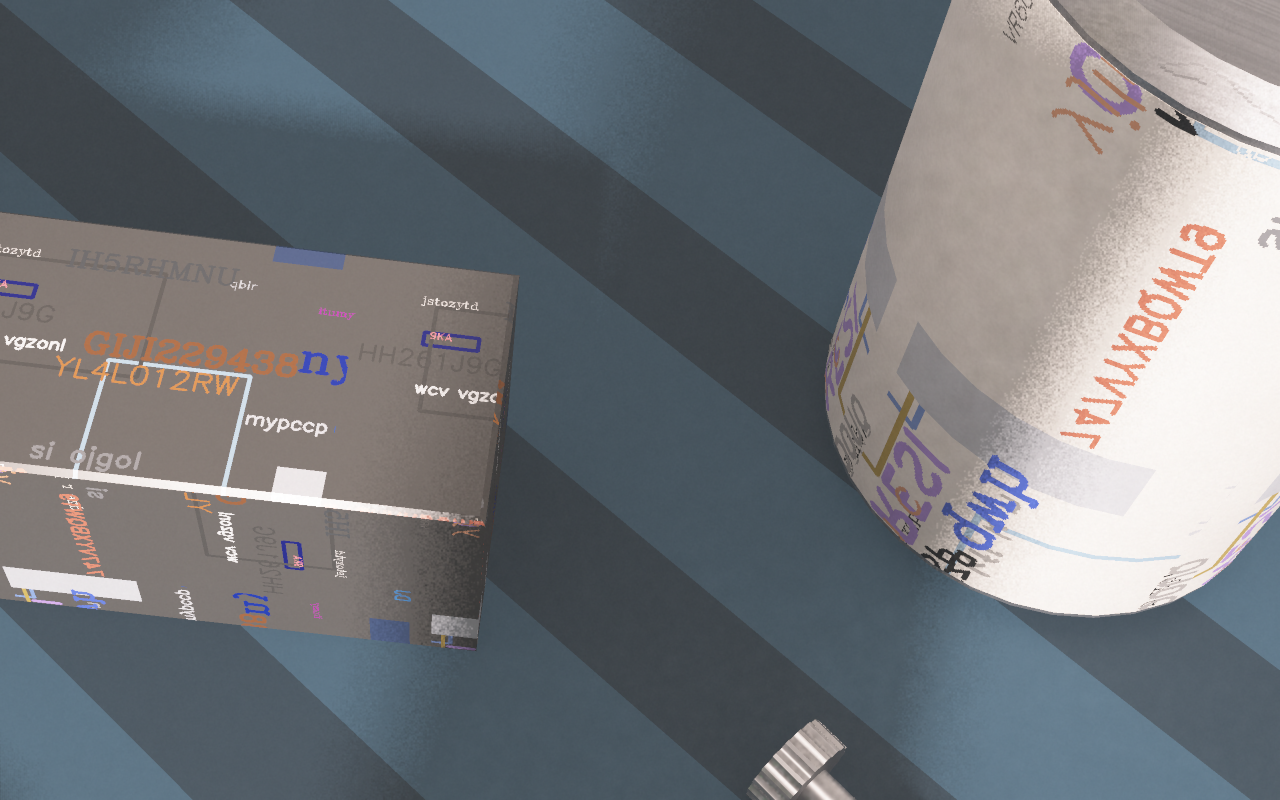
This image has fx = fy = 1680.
Operator: 10 centimetres: is the spot at pixel (910,124) farther than that from the camera? Answer yes or no.
Robot: Yes
Operator: Check which of the spot at pixel (954,583) and the spot at pixel (315,472) is farther from the camera.
Robot: The spot at pixel (954,583)
Operator: Depth reading at the spot at pixel (22,358)? Roughly is fine.
Robot: Roughly 22 centimetres
Operator: Compute the depth difference, the spot at pixel (1071,588) minus the spot at pixel (103,497). Roughly is fine.
Robot: Roughly 3 centimetres
